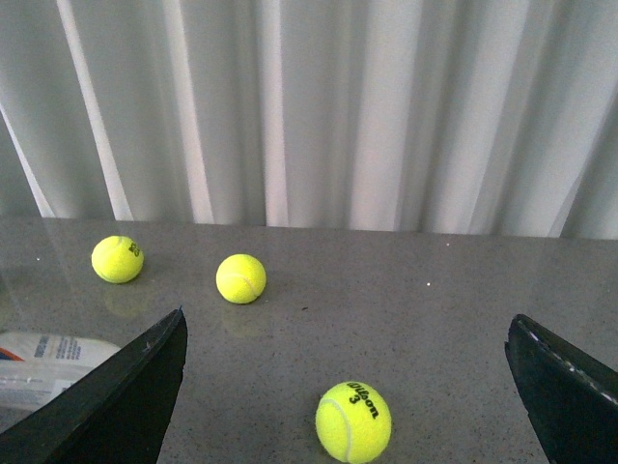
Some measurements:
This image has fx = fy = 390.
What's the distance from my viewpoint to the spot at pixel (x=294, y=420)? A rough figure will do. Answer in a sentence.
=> The camera depth at the spot at pixel (x=294, y=420) is 0.38 metres.
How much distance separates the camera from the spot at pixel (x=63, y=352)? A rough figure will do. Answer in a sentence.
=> The distance between the lens and the spot at pixel (x=63, y=352) is 0.37 metres.
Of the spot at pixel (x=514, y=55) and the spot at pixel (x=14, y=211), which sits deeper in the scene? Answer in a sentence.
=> From the camera's viewpoint, the farther of the spot at pixel (x=514, y=55) and the spot at pixel (x=14, y=211) is the spot at pixel (x=14, y=211).
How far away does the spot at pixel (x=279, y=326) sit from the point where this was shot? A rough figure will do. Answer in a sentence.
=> The distance between the lens and the spot at pixel (x=279, y=326) is 0.50 metres.
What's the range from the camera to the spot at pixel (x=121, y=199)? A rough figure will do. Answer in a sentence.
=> Looking through the camera, the spot at pixel (x=121, y=199) is about 0.72 metres away.
